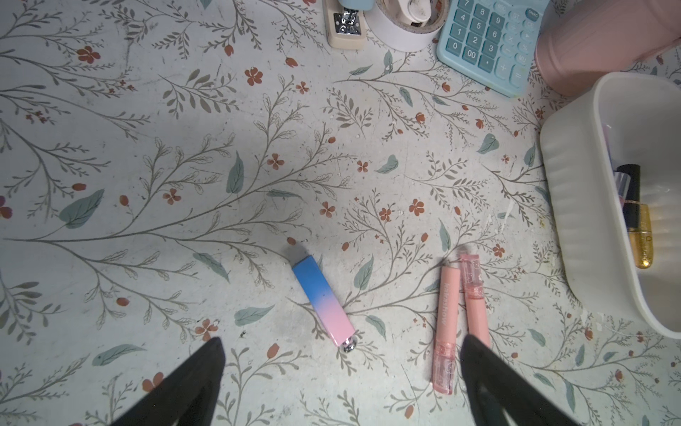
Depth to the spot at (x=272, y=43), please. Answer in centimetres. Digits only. 23.1
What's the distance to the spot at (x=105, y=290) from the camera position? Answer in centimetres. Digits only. 17.4
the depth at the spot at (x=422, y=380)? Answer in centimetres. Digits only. 21.9
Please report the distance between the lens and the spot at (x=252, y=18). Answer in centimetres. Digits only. 23.0
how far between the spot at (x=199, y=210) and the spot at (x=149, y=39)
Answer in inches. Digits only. 5.8
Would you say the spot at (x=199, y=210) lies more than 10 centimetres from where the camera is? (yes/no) Yes.
